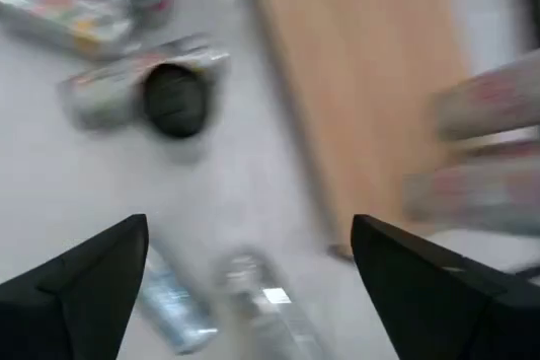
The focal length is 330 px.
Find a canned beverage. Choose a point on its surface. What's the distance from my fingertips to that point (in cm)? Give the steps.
Where the fingertips would meet: at (253, 233), depth: about 10.9 cm
Canned beverage: at (177, 314), depth: about 32.1 cm
Forward = object depth - fingertip depth = 32.1 - 10.9 = 21.2 cm
Right of the fingertips: about -5.4 cm
Down from the fingertips: about 11.6 cm
Straight-line distance = sqrt(forward^2 + right^2 + down^2) = sqrt(21.2^2 + (-5.4)^2 + 11.6^2) = 24.8 cm
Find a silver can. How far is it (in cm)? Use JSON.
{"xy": [288, 340], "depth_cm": 32.1}
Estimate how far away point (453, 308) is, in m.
0.068
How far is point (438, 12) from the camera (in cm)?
35.8
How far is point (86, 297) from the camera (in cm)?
6.6
